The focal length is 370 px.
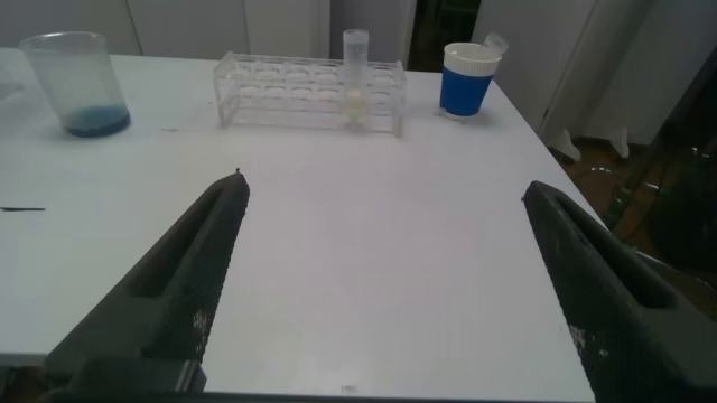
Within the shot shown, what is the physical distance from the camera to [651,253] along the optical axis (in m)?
1.36

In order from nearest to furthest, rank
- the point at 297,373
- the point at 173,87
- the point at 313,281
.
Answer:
1. the point at 297,373
2. the point at 313,281
3. the point at 173,87

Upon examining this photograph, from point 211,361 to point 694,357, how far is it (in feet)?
0.83

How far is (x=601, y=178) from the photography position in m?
1.66

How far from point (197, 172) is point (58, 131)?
0.21 m

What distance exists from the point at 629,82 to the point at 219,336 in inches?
83.70

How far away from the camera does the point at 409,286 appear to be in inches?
11.91

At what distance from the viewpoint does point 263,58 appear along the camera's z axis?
0.49 metres

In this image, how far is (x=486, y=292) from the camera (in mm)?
301

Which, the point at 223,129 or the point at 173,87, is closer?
the point at 223,129

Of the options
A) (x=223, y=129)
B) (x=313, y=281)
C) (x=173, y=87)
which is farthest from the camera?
(x=173, y=87)

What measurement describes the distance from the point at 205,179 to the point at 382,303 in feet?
0.77

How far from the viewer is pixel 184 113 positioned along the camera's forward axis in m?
0.50

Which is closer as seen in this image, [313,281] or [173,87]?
[313,281]

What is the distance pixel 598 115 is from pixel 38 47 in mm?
2145

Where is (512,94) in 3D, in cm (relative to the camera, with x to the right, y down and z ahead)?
(69.2, -48.9, 159.6)

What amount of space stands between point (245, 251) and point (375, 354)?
0.14 meters

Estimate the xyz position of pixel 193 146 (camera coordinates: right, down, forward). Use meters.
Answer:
(-0.197, -0.072, 0.440)

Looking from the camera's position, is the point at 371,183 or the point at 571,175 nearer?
the point at 371,183

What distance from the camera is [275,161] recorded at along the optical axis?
42.5 cm

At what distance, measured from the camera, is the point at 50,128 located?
456 millimetres

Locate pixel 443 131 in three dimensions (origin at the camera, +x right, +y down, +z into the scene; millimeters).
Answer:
(121, -102, 503)

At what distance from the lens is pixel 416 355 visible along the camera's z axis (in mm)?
257
